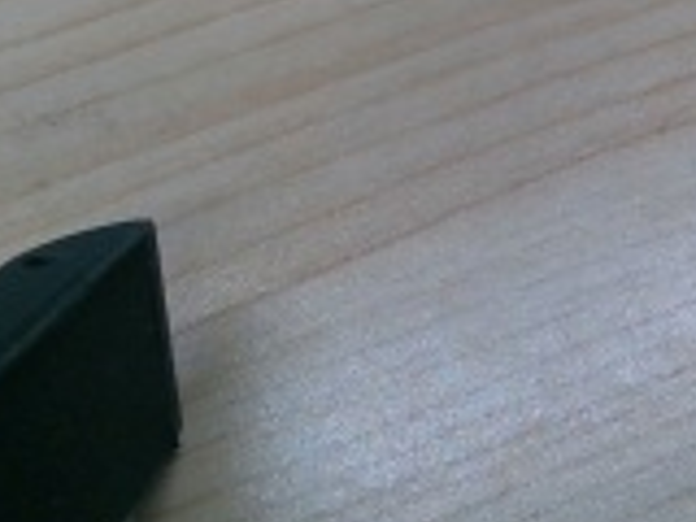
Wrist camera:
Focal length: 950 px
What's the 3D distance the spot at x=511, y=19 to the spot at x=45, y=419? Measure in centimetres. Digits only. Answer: 7.4
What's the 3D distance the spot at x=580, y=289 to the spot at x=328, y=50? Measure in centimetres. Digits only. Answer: 4.5
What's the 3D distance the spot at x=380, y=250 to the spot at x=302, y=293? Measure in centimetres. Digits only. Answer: 1.0
